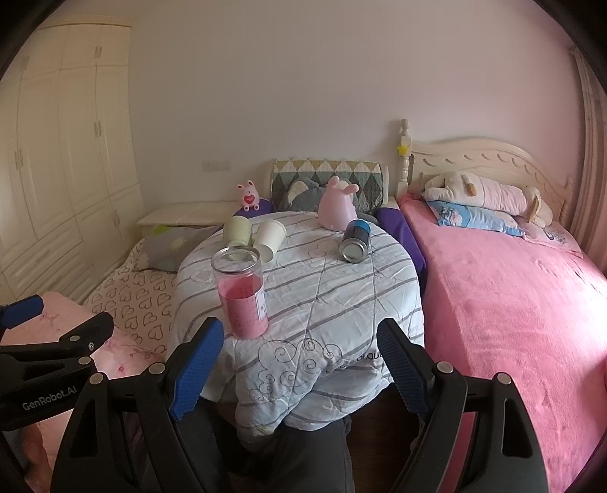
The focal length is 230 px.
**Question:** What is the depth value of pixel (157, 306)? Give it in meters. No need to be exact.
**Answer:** ~1.00m

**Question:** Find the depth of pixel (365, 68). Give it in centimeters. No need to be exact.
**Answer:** ~102cm

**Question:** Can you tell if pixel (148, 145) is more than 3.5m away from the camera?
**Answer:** no

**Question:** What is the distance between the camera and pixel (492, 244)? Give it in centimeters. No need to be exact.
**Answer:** ~85cm

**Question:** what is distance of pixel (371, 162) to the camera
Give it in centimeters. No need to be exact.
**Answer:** ~131cm

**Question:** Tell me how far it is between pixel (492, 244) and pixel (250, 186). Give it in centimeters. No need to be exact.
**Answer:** ~130cm

